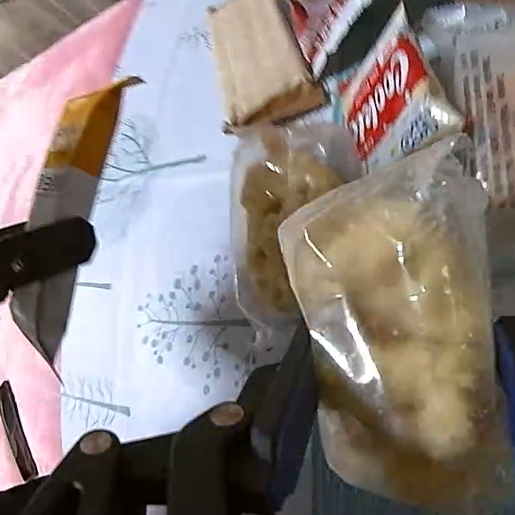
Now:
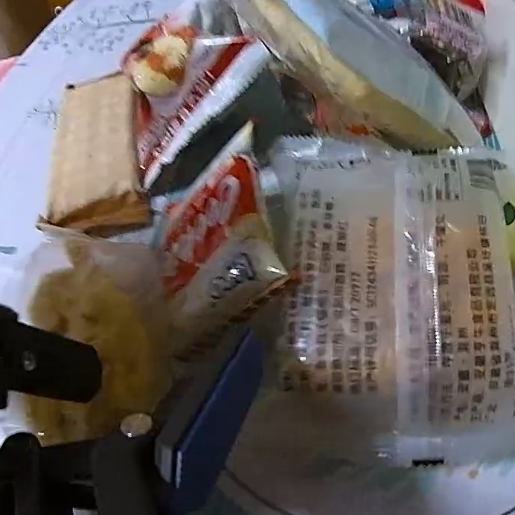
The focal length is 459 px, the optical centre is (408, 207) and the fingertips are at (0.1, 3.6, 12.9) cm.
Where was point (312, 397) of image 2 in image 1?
[495, 215]
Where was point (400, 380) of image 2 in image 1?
out of view
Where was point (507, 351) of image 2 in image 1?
out of view
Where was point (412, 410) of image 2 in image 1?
out of view
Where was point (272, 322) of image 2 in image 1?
[459, 160]
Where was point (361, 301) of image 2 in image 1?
out of view
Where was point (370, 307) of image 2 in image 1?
out of view
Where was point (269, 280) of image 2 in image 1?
[451, 127]
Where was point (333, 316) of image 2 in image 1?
[503, 149]
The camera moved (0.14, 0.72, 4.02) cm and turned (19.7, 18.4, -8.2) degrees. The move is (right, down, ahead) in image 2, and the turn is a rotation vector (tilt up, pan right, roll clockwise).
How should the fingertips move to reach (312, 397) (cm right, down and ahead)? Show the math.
In image 1: (495, 215)
Lens distortion: too large to triangulate
Depth ≈ 12.7 cm
Right of the camera ≈ -2.9 cm
Down from the camera ≈ 5.7 cm
Offset = (right, down, depth) - fingertips = (-2.9, 5.7, 12.7) - (0.1, 3.6, 12.9) = (-3.0, 2.1, -0.2) cm
Is that point where the fingertips would close? no
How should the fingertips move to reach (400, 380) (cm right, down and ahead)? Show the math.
In image 1: out of view, so can't triangulate
Depth ≈ 12.8 cm
Right of the camera ≈ -0.2 cm
Down from the camera ≈ 5.1 cm
Offset = (right, down, depth) - fingertips = (-0.2, 5.1, 12.8) - (0.1, 3.6, 12.9) = (-0.3, 1.5, -0.1) cm
Is that point where the fingertips would close? maybe
